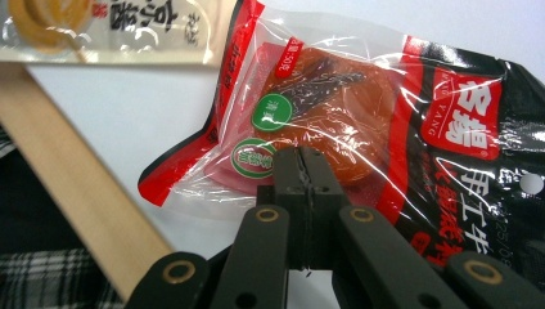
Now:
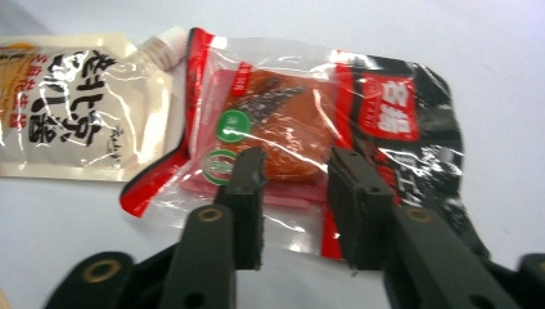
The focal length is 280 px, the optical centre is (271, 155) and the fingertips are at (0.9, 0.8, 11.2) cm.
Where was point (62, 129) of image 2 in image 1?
[141, 16]
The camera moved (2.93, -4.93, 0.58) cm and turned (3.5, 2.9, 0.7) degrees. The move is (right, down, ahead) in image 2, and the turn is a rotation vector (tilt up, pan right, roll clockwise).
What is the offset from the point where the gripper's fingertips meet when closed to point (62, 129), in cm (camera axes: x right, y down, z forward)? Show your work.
Match in image 1: (141, 16)
Lens distortion: small
Corrected for the turn = (141, 16) rotated by (-3.5, -2.9, -0.7) degrees = (126, 35)
Shift in y = 35 - 129 = -94 px
Pixels from centre = 35 - 155 = -120 px
Depth = (focal length * move down - pixels from centre * move ahead) / shift = (280 * (-4.93) - (-120) * 0.58) / (-94) = (-1380.4 - (-69.6)) / (-94) = -1310.8 / (-94) = 13.9 cm
Right of the camera = (x - centre x) * depth / focal length = (62 - 271) * 13.9 / 280 = -10.4 cm
Down from the camera = (y - centre y) * depth / focal length = (129 - 155) * 13.9 / 280 = -1.3 cm
From the fingertips = (right, down, depth) - fingertips = (-10.4, -1.3, 13.9) - (0.9, 0.8, 11.2) = (-11.3, -2.1, 2.7) cm
If I closed now, would that point be between the fingertips? no
